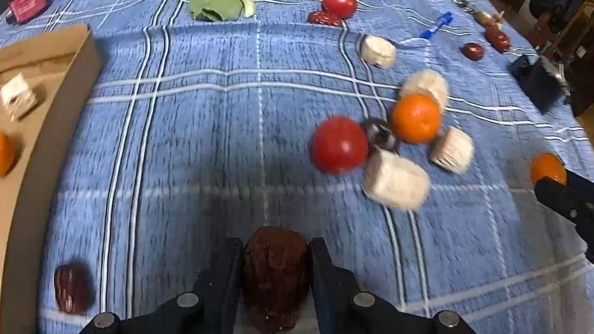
Grasp planning: width of the tomato at pixel (340, 147)? Use centimetres. Maybe 2.9 centimetres.
What is the distance between the camera and the dark date at pixel (276, 257)? Use centimetres. Approximately 10.0 centimetres.
Please report the distance between the lens and the tomato at pixel (340, 147). Use centimetres. It's about 13.6 centimetres away.
